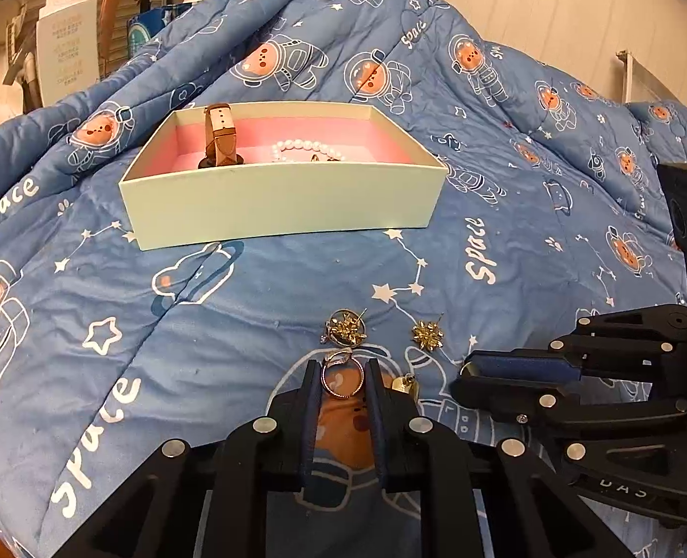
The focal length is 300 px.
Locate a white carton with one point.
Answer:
(65, 42)

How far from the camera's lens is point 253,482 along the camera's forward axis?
55 millimetres

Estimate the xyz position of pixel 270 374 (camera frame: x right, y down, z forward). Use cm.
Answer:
(-3.0, 4.0, 11.9)

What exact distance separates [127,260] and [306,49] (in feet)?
0.993

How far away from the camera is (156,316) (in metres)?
0.128

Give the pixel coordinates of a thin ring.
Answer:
(341, 378)

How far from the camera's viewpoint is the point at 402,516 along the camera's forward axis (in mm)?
81

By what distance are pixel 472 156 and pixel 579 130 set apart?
1.011 feet

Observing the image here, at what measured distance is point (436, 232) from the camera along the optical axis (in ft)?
0.687

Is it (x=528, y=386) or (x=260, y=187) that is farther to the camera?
(x=260, y=187)

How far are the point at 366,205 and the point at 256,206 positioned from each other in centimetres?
6.7

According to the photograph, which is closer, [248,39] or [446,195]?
[446,195]

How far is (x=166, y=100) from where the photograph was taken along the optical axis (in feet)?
0.784

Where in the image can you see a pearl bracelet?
(307, 150)

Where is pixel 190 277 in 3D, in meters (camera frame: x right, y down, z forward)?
(-0.083, -0.001, 0.149)

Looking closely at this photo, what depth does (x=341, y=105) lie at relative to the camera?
26.5 cm

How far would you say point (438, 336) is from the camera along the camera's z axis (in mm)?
147

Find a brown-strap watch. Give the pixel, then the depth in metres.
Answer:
(218, 136), 0.191 metres

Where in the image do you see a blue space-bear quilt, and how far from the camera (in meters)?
(196, 334), 0.126 meters

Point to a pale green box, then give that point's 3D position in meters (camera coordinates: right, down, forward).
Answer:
[276, 200], at (-0.038, -0.044, 0.165)

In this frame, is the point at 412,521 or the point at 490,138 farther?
the point at 490,138

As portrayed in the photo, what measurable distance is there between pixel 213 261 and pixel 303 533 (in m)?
0.141

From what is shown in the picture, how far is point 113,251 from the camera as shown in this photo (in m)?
0.148
